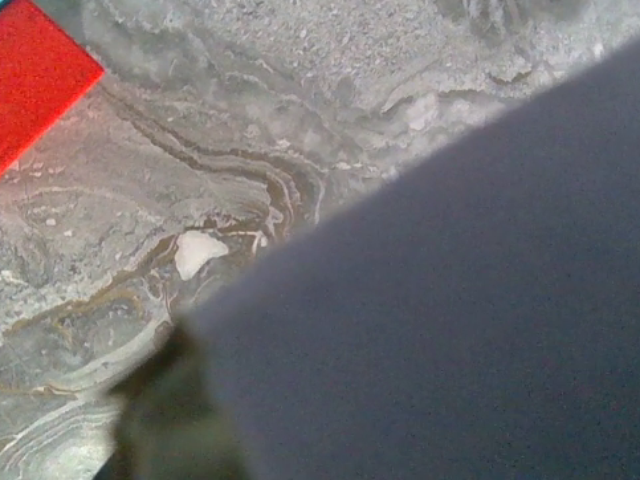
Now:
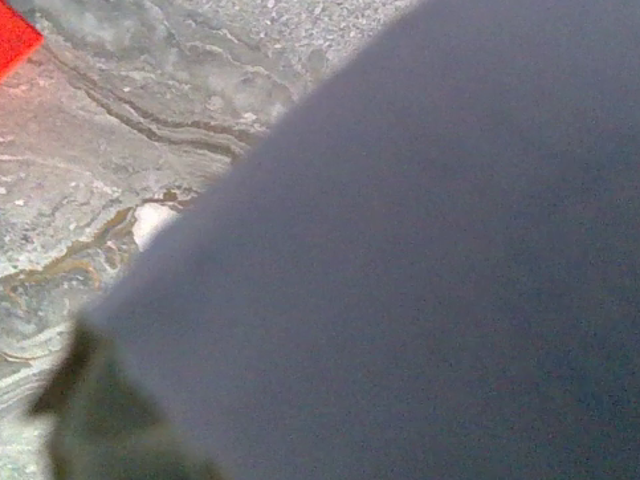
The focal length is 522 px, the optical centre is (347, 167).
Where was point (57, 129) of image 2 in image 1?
[105, 159]
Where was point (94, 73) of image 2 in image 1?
[140, 104]
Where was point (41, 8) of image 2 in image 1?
[91, 42]
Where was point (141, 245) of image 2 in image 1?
[183, 274]
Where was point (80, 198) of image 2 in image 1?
[125, 227]
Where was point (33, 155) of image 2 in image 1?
[82, 186]
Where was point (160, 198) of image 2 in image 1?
[201, 225]
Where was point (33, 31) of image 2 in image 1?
[96, 65]
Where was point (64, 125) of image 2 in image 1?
[111, 155]
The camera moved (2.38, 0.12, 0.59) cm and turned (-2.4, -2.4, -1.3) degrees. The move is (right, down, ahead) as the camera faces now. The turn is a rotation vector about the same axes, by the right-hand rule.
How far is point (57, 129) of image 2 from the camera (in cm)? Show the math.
In image 1: (105, 159)
Lens distortion: small
Without the rotation = (105, 159) rotated by (2.4, 2.4, 1.3) degrees = (131, 132)
Disparity in x = 131 - 57 = 74 px
Pixels from centre = 131 - 347 = -216 px
Depth = (focal length * move right - pixels from centre * move ahead) / disparity = (522 * 2.38 - (-216) * 0.59) / 74 = (1242.36 - (-127.44)) / 74 = 1369.8 / 74 = 18.5 cm
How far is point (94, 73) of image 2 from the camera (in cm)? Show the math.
In image 1: (140, 104)
Lens distortion: small
Without the rotation = (140, 104) rotated by (2.4, 2.4, 1.3) degrees = (165, 78)
Disparity in x = 165 - 94 = 71 px
Pixels from centre = 165 - 347 = -182 px
Depth = (focal length * move right - pixels from centre * move ahead) / disparity = (522 * 2.38 - (-182) * 0.59) / 71 = (1242.36 - (-107.38)) / 71 = 1349.74 / 71 = 19.0 cm
